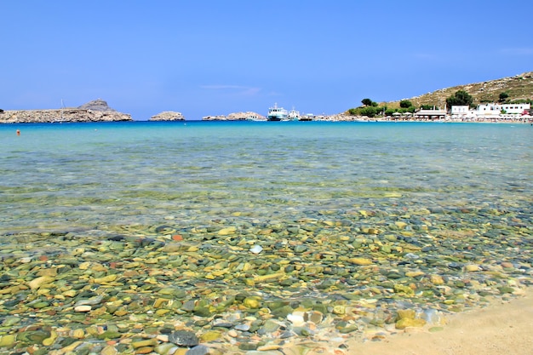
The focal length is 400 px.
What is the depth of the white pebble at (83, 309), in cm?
419.5
